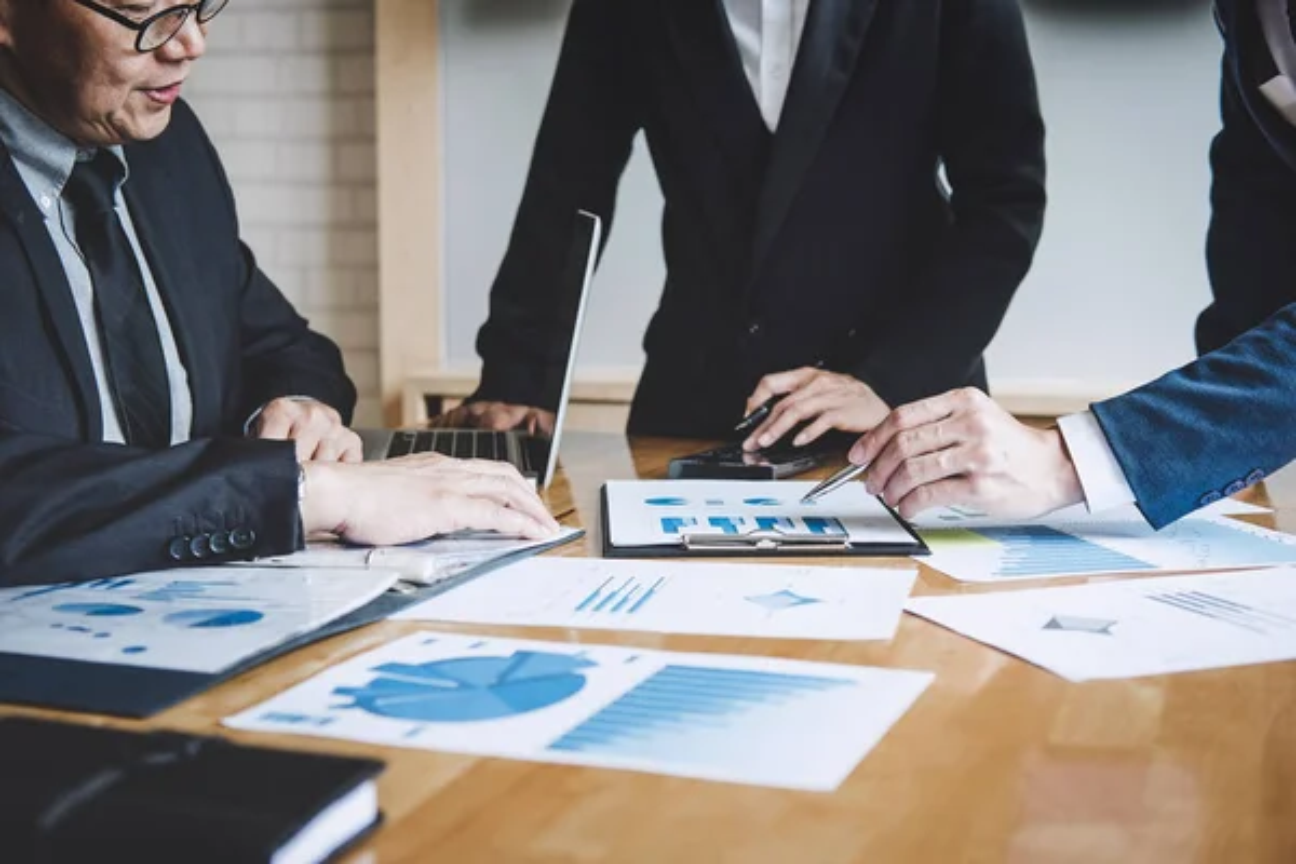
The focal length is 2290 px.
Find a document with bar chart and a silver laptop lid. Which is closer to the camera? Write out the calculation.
Document with bar chart: pixel (601, 705), depth ≈ 106.7 cm
Silver laptop lid: pixel (571, 320), depth ≈ 162.7 cm
Comparison: 106.7 < 162.7
Answer: document with bar chart
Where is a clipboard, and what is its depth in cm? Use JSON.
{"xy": [763, 541], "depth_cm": 133.4}
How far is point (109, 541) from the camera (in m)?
1.256
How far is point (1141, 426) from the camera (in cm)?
138.4
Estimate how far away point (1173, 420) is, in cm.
138.7
